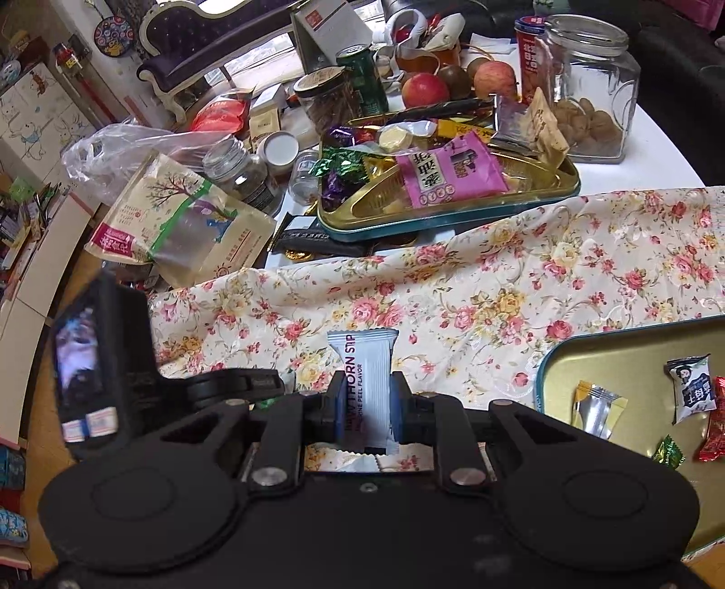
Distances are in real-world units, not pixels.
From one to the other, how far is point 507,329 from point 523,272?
0.065m

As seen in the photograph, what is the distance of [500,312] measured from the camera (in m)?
0.302

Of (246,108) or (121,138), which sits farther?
(246,108)

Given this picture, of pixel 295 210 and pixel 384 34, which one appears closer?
pixel 295 210

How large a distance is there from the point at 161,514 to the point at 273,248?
0.386 meters

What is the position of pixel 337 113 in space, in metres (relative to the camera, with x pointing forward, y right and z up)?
(0.444, -0.049, 0.272)

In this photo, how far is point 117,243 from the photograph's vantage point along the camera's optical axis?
342mm

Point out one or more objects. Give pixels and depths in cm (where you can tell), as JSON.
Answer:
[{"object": "big glass jar", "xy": [589, 90]}, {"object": "white hawthorn strip packet", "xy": [364, 358], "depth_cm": 13.5}]

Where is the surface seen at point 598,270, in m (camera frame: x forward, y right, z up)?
(0.286, 0.230, 0.028)

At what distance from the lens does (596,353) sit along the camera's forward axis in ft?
0.821

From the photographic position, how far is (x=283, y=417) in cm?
8.0

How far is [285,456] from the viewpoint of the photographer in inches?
2.44

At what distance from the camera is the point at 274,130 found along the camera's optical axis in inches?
19.90

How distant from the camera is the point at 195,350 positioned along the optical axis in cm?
38.8

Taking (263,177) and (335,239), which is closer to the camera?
(335,239)

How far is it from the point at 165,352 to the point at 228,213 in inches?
7.87

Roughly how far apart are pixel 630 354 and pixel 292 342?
1.116ft

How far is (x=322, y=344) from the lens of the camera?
342 millimetres
